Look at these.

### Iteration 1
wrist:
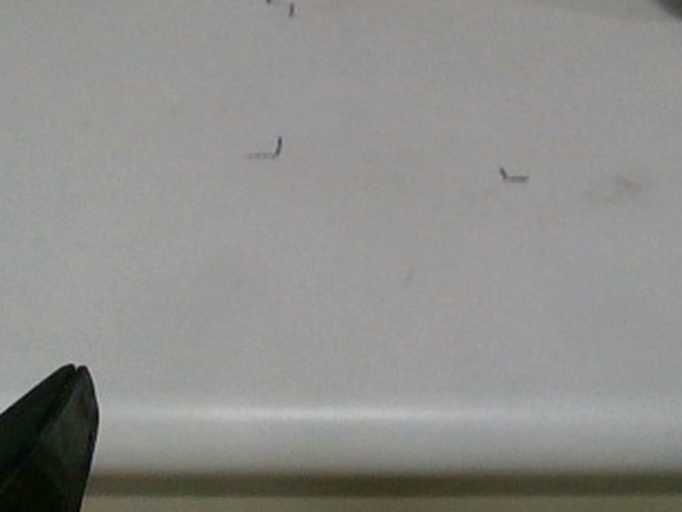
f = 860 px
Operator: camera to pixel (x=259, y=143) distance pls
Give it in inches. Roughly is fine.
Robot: 15 inches
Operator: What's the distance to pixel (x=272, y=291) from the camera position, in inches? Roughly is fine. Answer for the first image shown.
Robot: 12 inches

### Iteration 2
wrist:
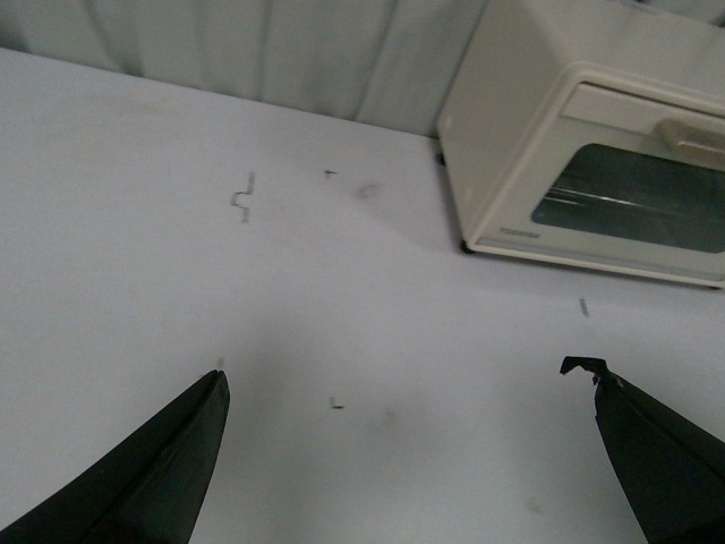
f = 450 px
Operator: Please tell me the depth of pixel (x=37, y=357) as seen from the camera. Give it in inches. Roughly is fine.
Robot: 12 inches
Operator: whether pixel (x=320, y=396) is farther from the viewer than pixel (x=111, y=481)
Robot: Yes
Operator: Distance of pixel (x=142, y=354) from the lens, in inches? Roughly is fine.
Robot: 12 inches
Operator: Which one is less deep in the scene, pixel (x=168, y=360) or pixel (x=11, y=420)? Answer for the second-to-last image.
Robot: Pixel (x=11, y=420)
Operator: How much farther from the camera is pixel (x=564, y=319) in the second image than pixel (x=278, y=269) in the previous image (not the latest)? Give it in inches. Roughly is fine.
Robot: 5 inches
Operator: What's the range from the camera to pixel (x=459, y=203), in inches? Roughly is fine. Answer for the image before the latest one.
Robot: 14 inches
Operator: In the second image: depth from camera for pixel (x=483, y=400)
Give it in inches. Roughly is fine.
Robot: 14 inches
